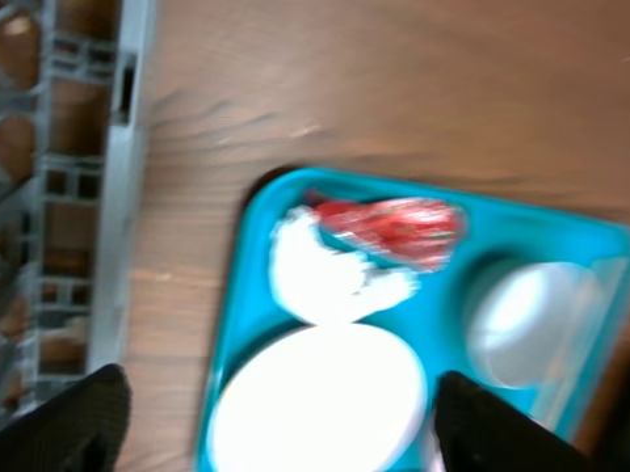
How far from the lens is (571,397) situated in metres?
0.488

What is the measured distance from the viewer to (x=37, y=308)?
0.262 m

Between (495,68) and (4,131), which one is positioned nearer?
(4,131)

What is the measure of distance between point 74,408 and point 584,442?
2.132ft

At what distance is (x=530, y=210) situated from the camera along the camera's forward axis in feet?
1.245

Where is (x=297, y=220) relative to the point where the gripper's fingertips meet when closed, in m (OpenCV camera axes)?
(-0.005, -0.044, 0.204)

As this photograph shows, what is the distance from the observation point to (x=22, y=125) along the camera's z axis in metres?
0.234

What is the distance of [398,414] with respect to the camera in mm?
402

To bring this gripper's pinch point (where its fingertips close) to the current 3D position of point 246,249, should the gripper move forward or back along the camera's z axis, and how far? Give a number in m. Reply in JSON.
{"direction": "forward", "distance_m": 0.207}

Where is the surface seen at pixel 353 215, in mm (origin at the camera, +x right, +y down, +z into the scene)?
(26, -14, 299)

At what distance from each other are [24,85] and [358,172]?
0.225 m

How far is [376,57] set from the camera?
307mm

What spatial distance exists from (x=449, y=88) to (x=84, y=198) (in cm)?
27.4

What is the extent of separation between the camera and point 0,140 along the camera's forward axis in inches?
9.09

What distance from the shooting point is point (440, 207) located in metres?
0.344

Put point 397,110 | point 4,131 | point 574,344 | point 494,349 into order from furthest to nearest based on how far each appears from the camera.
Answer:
1. point 574,344
2. point 494,349
3. point 397,110
4. point 4,131

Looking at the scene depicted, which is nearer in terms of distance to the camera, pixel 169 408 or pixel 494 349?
pixel 169 408

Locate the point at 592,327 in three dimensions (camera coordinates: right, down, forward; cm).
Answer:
(29.3, 9.7, 47.0)

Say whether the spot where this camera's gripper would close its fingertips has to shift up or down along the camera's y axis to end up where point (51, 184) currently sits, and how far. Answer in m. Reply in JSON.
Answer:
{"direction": "up", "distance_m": 0.065}

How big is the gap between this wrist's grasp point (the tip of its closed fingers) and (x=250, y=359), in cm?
25.6

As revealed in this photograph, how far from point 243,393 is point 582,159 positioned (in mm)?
366

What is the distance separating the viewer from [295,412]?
365mm

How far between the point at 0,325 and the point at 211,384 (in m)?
0.152

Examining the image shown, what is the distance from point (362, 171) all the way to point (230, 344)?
0.552ft

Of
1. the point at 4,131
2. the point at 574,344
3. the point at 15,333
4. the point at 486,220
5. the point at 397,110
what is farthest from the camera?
the point at 574,344

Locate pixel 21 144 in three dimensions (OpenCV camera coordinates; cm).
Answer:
(-17.2, -5.3, 23.6)
